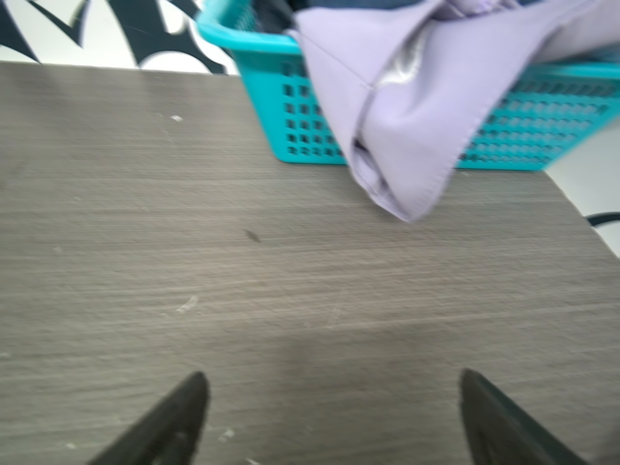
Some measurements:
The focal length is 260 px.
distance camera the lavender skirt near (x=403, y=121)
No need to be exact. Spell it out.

thirteen centimetres

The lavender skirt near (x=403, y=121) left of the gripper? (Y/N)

N

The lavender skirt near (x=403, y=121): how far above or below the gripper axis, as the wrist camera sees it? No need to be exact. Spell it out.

up by eight centimetres

